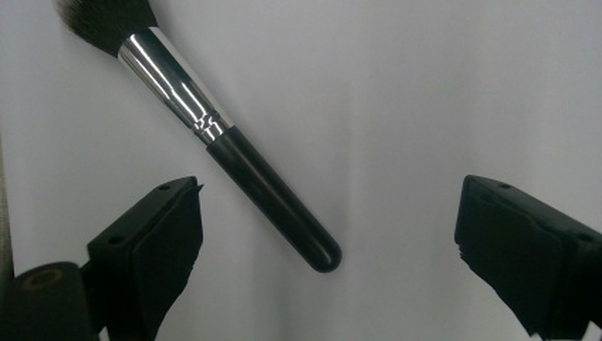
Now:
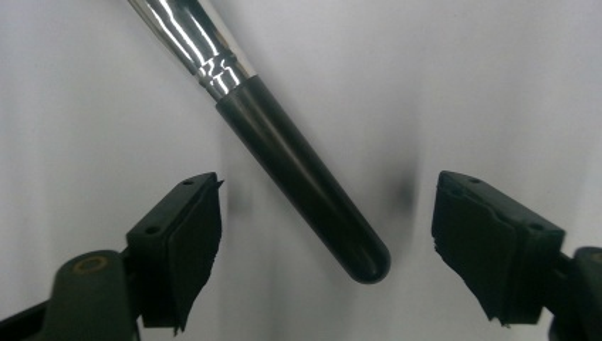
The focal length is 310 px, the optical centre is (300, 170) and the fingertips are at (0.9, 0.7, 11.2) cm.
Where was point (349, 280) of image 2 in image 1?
[314, 274]
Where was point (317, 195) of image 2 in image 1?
[283, 208]
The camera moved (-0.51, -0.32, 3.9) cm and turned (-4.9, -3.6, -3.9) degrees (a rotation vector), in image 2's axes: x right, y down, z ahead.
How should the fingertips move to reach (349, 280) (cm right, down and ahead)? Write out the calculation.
Match in image 1: (314, 274)
Lens distortion: small
With the camera's turn undone = (314, 274) rotated by (4.9, 3.6, 3.9) degrees = (327, 247)
Shift in y = 247 - 280 = -33 px
Pixels from centre = 247 - 170 = 77 px
Depth = (focal length × move down - pixels from centre × move ahead) / shift = (310 × (-0.32) - 77 × 3.9) / (-33) = (-99.2 - 300.3) / (-33) = -399.5 / (-33) = 12.1 cm
Right of the camera = (x - centre x) × depth / focal length = (349 - 300) × 12.1 / 310 = 1.9 cm
Down from the camera = (y - centre y) × depth / focal length = (280 - 170) × 12.1 / 310 = 4.3 cm
From the fingertips = (right, down, depth) - fingertips = (1.9, 4.3, 12.1) - (0.9, 0.7, 11.2) = (1.0, 3.6, 0.9) cm
Between the fingers? no
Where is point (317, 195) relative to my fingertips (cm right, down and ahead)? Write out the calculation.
Match in image 1: (283, 208)
Lens distortion: small
With the camera's turn undone = (283, 208) rotated by (4.9, 3.6, 3.9) degrees = (301, 181)
Shift in x = 301 - 317 = -16 px
Pixels from centre = 301 - 300 = 1 px
Depth = (focal length × move right - pixels from centre × move ahead) / shift = (310 × (-0.51) - 1 × 3.9) / (-16) = (-158.1 - 3.9) / (-16) = -162 / (-16) = 10.1 cm
Right of the camera = (x - centre x) × depth / focal length = (317 - 300) × 10.1 / 310 = 0.6 cm
Down from the camera = (y - centre y) × depth / focal length = (195 - 170) × 10.1 / 310 = 0.8 cm
From the fingertips = (right, down, depth) - fingertips = (0.6, 0.8, 10.1) - (0.9, 0.7, 11.2) = (-0.3, 0.1, -1.1) cm
Between the fingers? yes
